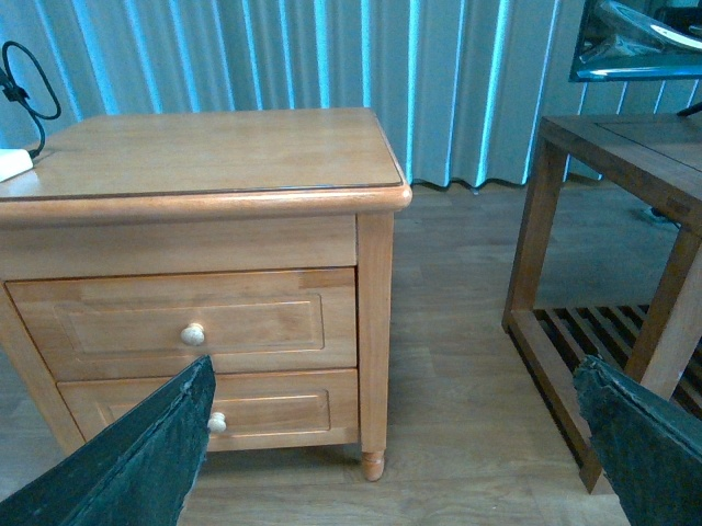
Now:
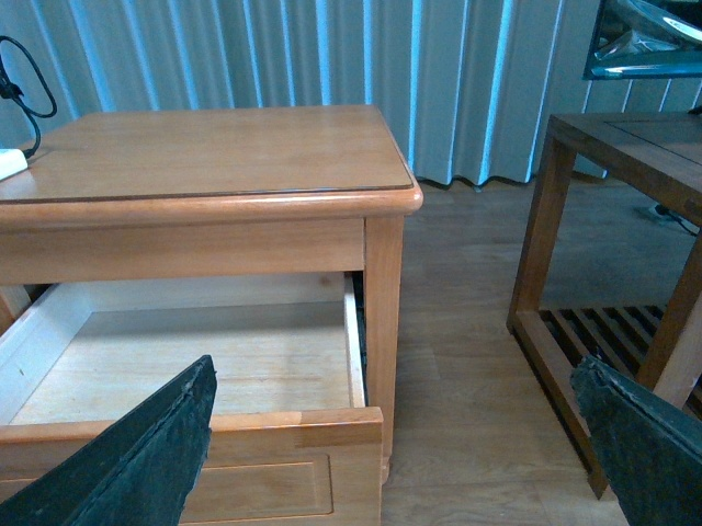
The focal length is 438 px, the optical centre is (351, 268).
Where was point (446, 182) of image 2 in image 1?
[444, 184]
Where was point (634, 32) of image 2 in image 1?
[617, 36]
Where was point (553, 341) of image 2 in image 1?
[547, 339]
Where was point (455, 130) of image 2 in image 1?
[453, 134]
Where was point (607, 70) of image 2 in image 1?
[592, 73]
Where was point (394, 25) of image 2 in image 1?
[391, 30]
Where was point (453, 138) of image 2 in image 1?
[451, 141]
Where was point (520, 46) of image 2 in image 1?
[516, 50]
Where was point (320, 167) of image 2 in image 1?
[314, 166]
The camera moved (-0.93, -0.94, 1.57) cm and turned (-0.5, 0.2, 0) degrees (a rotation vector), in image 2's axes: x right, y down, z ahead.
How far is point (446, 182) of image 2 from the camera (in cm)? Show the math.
Same point in image 1: (444, 184)
Lens distortion: small
Corrected for the turn = (444, 184) rotated by (0.5, -0.2, 0) degrees = (443, 180)
Parallax in x = 443 - 446 = -3 px, too small to triangulate
Depth by eye: about 166.2 cm
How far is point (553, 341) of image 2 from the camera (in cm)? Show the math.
Same point in image 1: (547, 339)
Lens distortion: small
Corrected for the turn = (547, 339) rotated by (0.5, -0.2, 0) degrees = (545, 335)
Parallax in x = 545 - 553 = -8 px, too small to triangulate
Depth by eye: about 86.1 cm
